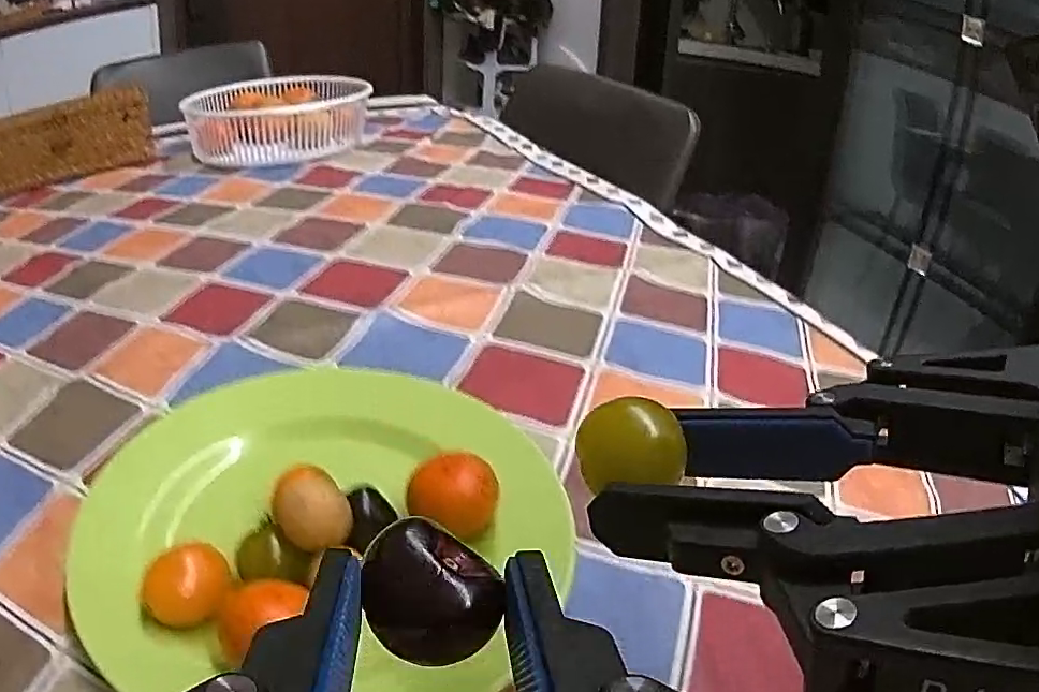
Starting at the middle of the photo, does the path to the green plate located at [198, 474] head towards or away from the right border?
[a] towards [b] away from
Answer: b
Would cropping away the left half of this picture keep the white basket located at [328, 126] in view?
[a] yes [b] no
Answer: b
